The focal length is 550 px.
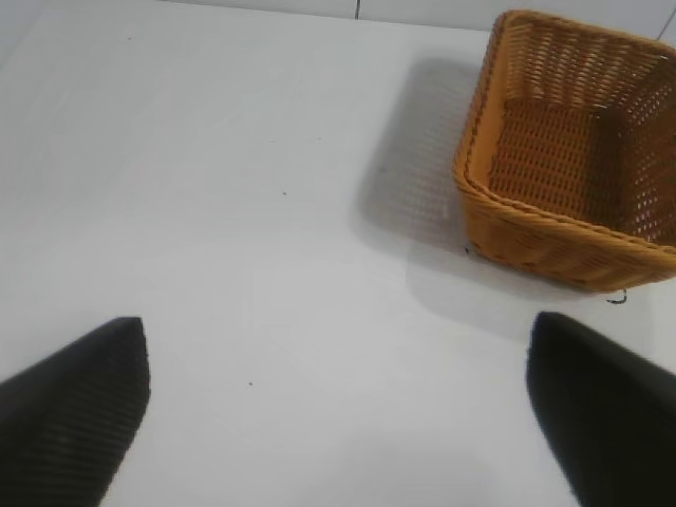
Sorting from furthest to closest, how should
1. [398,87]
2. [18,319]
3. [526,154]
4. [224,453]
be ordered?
[398,87] > [526,154] > [18,319] > [224,453]

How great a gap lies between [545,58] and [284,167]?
0.28 m

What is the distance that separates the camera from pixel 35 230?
0.45 m

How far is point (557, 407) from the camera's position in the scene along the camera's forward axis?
4.36 inches

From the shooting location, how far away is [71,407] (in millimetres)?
92

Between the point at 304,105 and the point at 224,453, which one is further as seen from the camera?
the point at 304,105

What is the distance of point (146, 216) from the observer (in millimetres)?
464

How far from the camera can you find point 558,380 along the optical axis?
0.11 metres

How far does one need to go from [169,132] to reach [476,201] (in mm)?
302

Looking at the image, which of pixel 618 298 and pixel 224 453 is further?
pixel 618 298

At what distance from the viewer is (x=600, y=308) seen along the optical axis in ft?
1.46

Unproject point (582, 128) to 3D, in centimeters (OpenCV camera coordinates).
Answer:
(24.1, -11.4, 55.3)

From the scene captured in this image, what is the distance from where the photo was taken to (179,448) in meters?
0.36

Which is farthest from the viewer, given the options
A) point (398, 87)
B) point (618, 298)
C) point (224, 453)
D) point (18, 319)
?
point (398, 87)

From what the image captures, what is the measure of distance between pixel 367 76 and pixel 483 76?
159mm

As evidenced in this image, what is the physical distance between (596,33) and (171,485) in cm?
52.2

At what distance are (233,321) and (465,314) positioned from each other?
7.15 inches

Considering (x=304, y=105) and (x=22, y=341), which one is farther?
(x=304, y=105)

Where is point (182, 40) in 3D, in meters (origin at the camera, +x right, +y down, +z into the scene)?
(-0.179, -0.220, 0.599)

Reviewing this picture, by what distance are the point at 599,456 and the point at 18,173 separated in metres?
0.52

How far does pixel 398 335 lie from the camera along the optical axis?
419 mm

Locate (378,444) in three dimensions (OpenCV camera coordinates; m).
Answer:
(0.023, 0.139, 0.371)

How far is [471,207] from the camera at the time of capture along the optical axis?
0.40 meters
